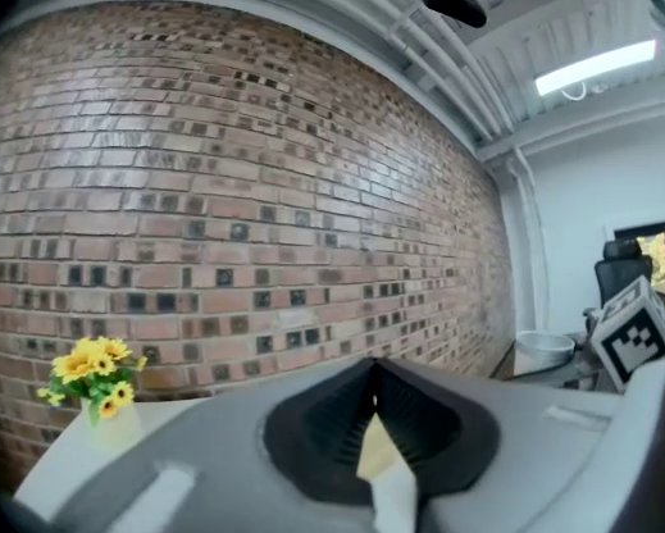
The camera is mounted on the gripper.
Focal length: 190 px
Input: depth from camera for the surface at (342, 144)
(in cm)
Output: Approx. 67.8 cm
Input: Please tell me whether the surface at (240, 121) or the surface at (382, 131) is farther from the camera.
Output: The surface at (382, 131)
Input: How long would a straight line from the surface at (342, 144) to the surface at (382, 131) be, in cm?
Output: Approx. 30.4 cm
